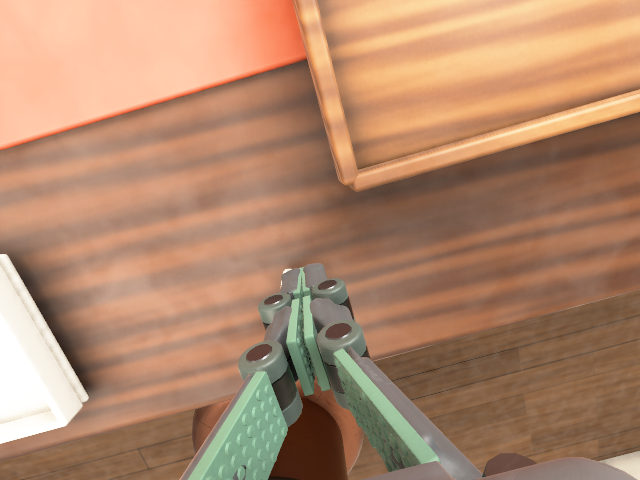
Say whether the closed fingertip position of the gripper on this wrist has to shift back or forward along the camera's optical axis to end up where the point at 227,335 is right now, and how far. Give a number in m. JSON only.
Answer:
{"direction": "forward", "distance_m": 0.071}

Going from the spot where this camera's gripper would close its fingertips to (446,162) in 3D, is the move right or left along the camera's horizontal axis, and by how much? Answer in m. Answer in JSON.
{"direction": "right", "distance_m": 0.075}

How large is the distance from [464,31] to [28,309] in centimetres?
32.3

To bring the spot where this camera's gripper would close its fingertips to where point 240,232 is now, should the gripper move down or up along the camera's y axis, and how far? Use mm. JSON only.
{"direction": "up", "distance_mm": 36}

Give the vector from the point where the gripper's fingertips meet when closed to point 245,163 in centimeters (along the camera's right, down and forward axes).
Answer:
(-4.2, -8.1, 4.0)

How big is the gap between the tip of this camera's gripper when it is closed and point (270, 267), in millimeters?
67

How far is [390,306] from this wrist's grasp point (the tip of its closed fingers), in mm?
95

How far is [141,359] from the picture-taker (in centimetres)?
24.0

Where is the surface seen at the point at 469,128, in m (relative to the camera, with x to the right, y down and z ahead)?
(0.089, -0.066, 0.188)

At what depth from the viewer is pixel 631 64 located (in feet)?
0.601

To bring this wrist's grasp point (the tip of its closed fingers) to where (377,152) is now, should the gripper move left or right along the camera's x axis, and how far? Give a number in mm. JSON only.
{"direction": "right", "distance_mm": 41}

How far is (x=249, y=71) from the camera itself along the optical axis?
0.189 meters

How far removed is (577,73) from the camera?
18.3 cm

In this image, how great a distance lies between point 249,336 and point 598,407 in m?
1.551

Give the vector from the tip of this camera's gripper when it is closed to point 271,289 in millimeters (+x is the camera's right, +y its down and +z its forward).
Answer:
(-29, 5, 63)

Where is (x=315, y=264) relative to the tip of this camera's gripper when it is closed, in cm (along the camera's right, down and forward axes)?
(0.4, -1.8, 0.9)

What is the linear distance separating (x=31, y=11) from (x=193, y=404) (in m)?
0.276

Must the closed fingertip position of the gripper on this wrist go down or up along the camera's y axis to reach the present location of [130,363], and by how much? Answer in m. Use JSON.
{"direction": "down", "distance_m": 0.063}

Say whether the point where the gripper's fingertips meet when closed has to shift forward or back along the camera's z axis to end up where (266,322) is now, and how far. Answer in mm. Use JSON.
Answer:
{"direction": "back", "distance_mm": 26}

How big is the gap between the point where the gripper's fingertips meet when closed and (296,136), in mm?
105
